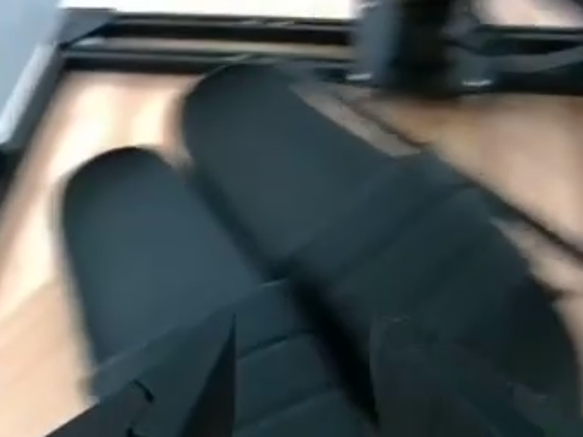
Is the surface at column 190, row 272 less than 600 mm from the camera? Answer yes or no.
yes

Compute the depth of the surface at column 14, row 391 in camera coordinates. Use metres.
0.252 m

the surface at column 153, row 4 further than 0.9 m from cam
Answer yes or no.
no

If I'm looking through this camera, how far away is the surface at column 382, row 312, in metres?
0.209 m

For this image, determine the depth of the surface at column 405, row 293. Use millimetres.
213 mm

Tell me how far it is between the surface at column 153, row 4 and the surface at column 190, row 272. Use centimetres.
47.9 cm

